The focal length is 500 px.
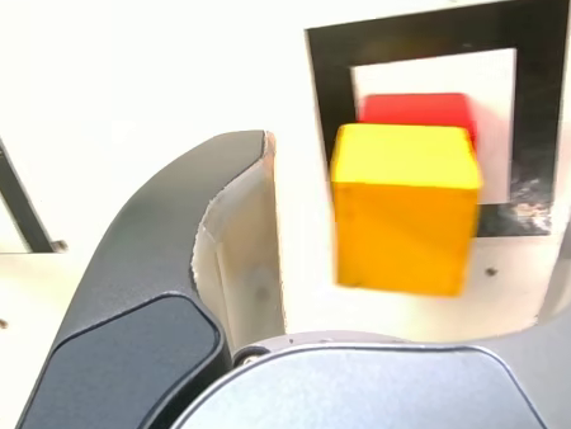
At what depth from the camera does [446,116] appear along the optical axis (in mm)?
201

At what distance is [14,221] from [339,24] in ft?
0.724

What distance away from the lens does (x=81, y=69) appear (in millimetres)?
225

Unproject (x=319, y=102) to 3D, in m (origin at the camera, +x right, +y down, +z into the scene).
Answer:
(0.015, -0.049, 0.214)

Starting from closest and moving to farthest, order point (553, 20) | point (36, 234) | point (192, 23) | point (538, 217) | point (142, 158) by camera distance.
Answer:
point (553, 20) → point (192, 23) → point (538, 217) → point (142, 158) → point (36, 234)

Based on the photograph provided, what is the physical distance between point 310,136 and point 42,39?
13.2 cm

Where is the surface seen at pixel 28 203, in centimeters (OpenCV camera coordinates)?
(-14.7, -0.6, 27.9)

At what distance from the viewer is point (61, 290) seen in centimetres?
31.5

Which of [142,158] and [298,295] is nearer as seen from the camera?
[142,158]

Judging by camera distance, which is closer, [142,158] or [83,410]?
[83,410]

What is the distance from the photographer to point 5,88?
9.38 inches

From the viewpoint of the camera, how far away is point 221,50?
20.8 centimetres

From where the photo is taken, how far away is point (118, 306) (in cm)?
7.4

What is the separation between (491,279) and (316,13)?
0.154 metres

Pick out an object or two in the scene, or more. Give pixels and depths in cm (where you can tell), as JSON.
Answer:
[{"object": "yellow cube", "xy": [406, 204]}, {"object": "red cube", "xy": [416, 111], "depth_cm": 20.3}]

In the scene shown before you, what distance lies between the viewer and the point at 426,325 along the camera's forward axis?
27.5 cm

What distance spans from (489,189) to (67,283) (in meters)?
0.250

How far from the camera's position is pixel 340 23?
19.4 cm
